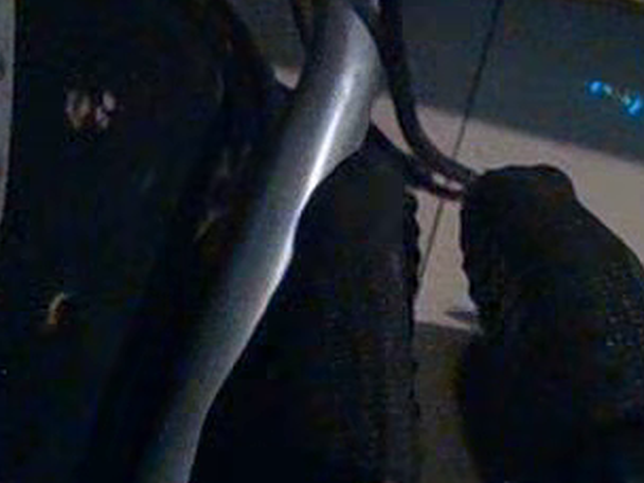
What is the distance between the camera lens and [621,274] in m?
0.072

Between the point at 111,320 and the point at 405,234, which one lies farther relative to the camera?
the point at 111,320

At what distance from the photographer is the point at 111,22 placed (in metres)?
0.270

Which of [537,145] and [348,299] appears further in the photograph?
[537,145]

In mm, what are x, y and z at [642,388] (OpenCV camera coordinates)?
(24, 11, 62)

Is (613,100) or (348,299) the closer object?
(348,299)

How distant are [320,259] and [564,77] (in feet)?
1.900

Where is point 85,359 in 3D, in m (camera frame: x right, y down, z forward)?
(-0.066, 0.033, 0.251)

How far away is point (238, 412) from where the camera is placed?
6.7 centimetres

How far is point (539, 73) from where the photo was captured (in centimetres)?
61.8

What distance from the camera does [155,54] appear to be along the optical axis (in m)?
0.266

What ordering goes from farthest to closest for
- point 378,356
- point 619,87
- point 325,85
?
point 619,87 > point 325,85 > point 378,356

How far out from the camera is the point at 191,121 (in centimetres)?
26.1

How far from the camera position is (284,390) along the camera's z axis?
0.065m

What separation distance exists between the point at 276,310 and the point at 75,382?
191 mm

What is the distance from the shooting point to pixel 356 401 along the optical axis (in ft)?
0.210

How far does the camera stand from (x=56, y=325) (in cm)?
25.5

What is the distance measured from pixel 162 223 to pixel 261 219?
0.134 ft

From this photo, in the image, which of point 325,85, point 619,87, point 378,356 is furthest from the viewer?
point 619,87

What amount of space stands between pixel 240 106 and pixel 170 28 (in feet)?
0.115

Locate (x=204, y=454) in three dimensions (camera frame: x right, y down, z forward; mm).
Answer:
(-9, 16, 68)

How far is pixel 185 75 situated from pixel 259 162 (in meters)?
0.050
